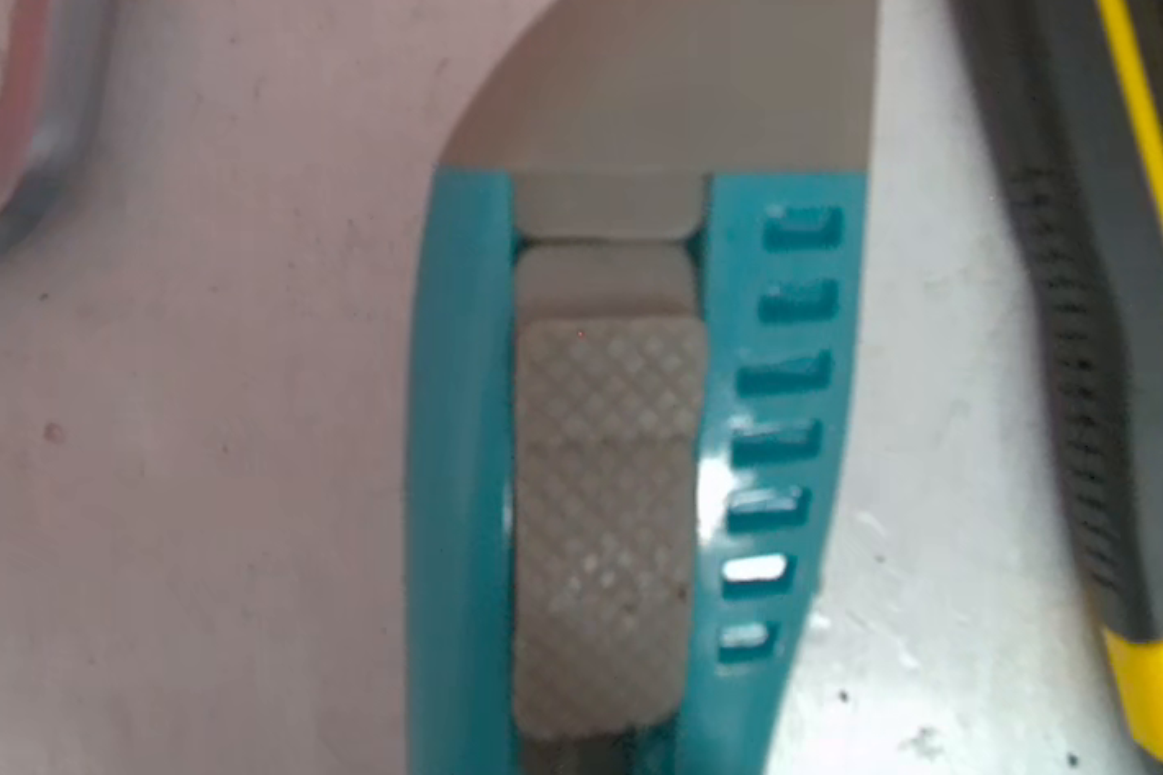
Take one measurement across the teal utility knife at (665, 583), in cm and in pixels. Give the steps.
Real size ~ 3.1 cm
Edge pixels: (406, 565), (813, 594)
Apparent size = sqrt((813 - 406)**2 + (594 - 565)**2) = 408 px
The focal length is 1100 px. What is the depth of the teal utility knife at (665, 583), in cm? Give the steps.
Depth = focal length * real size / apparent size = 1100 * 3.1 / 408 = 8.4 cm
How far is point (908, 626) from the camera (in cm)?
13.1
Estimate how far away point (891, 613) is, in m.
0.130
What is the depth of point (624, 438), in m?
0.077
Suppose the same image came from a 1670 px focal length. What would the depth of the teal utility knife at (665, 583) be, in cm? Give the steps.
Depth = focal length * real size / apparent size = 1670 * 3.1 / 408 = 12.7 cm
